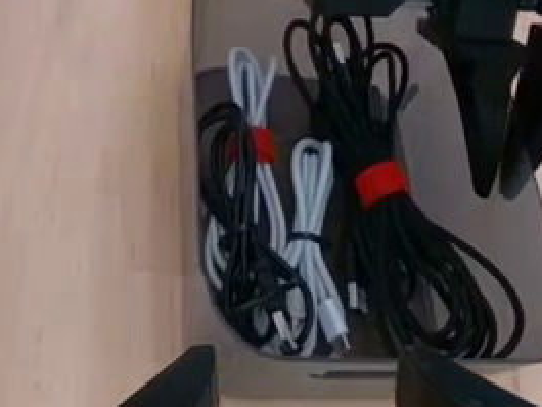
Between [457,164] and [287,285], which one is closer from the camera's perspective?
[287,285]

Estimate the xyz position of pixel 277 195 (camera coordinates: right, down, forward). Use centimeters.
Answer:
(0.3, -0.3, 30.4)

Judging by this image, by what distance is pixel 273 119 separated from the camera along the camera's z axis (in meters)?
0.33

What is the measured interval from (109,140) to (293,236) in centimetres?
10.1

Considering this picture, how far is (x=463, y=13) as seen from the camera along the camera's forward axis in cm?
24.9

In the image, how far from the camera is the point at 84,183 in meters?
0.31

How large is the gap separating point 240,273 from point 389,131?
0.331 ft

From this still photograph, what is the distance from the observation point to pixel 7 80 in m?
0.32

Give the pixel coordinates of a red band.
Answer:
(379, 183)

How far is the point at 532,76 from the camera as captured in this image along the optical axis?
0.904 feet

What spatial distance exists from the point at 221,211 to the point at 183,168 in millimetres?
46

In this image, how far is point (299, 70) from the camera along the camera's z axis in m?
0.33

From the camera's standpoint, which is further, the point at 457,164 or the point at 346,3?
the point at 457,164

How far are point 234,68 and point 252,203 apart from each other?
64mm

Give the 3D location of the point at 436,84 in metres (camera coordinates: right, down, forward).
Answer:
(0.086, -0.061, 0.352)

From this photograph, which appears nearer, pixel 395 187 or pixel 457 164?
pixel 395 187

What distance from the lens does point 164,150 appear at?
327 mm

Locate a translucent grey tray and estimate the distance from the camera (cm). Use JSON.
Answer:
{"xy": [528, 283], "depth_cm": 26.3}

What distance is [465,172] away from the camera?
0.32 meters
